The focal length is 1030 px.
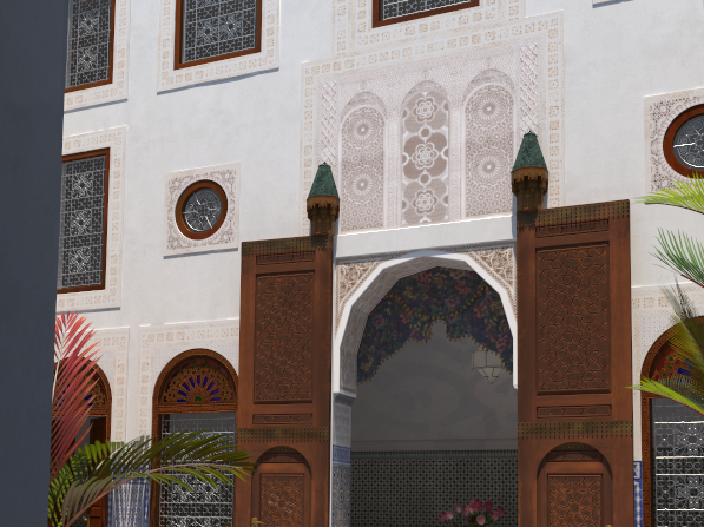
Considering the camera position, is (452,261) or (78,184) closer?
(452,261)

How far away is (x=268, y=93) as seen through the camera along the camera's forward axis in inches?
260

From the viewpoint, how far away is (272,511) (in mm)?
5862

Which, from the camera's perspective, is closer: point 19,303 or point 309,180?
point 19,303

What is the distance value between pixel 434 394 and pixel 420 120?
2729mm

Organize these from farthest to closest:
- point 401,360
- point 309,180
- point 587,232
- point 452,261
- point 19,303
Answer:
point 401,360 > point 309,180 > point 452,261 > point 587,232 > point 19,303

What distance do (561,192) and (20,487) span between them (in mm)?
4984

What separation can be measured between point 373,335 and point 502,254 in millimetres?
967

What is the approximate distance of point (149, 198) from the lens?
267 inches

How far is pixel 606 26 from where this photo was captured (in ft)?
19.2

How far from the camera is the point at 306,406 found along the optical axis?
5.93m

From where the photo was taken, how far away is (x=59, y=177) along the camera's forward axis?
1109 mm

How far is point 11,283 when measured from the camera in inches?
40.0

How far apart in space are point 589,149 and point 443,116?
85cm

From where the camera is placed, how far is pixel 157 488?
6.31 m

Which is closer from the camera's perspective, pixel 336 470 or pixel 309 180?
pixel 336 470

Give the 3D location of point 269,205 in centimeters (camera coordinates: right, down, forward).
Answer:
(-51, -35, 642)

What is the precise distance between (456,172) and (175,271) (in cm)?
189

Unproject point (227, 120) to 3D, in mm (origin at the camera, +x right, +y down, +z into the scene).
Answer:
(-796, -892, 6679)

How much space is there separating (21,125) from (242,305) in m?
5.17

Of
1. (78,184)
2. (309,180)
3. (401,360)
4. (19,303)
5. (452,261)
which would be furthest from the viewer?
(401,360)

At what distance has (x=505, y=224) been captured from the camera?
5793 mm

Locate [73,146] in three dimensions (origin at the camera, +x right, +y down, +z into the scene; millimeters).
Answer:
(-1907, -798, 7120)
